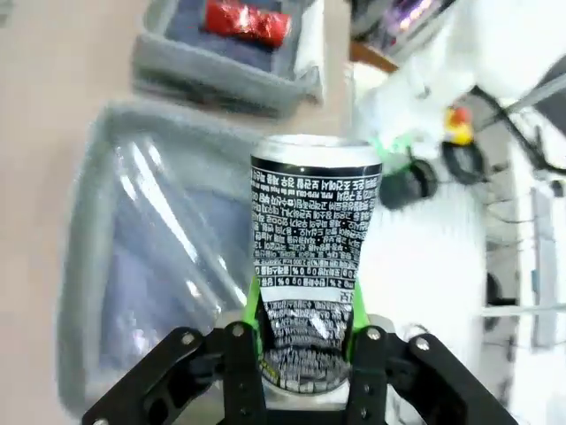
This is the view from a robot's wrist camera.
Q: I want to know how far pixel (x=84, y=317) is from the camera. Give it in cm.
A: 26.9 cm
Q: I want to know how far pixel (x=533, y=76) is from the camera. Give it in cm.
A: 28.5 cm
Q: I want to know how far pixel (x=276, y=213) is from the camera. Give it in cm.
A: 10.8 cm
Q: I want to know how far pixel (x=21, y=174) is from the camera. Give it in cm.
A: 25.8 cm
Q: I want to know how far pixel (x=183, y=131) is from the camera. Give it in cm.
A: 27.9 cm
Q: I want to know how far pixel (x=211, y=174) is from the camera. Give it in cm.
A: 32.0 cm
